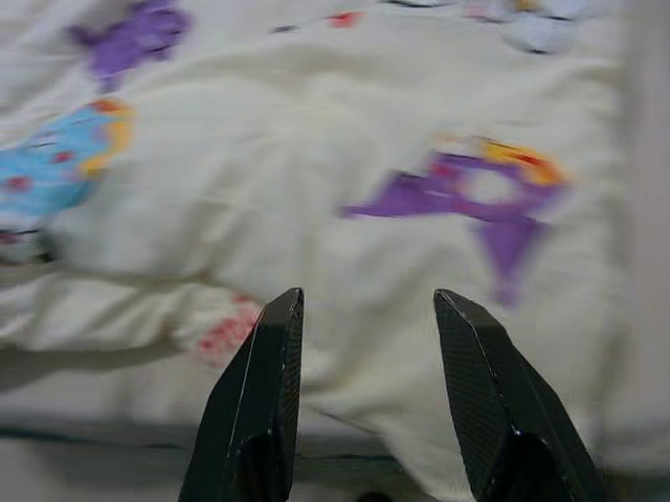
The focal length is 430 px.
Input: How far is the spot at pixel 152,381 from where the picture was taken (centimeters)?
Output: 33.9 cm
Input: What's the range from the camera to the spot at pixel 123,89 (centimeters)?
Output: 38.0 cm
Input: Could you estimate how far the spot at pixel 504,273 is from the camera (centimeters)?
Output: 24.7 cm
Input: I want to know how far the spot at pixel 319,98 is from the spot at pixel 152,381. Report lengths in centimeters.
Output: 25.9 cm
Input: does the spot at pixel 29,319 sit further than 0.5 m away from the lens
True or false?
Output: false
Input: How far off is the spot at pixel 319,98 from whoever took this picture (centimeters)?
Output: 32.8 cm
